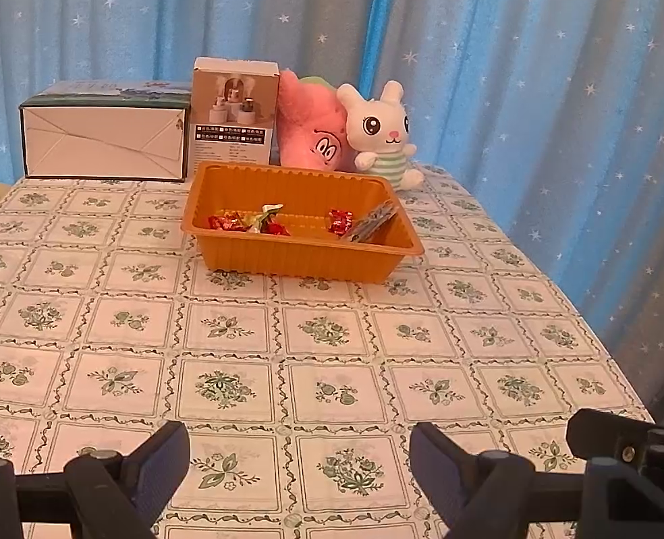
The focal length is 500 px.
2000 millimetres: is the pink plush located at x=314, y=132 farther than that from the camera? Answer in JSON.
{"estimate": false}
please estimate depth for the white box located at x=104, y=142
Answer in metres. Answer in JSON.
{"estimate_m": 0.722}
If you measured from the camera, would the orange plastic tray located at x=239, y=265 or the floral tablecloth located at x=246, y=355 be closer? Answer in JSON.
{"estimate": "floral tablecloth"}
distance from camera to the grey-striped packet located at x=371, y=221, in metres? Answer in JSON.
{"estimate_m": 0.647}
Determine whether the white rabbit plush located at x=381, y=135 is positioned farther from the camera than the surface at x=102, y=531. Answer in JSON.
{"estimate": true}
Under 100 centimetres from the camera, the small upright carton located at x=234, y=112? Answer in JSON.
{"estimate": true}
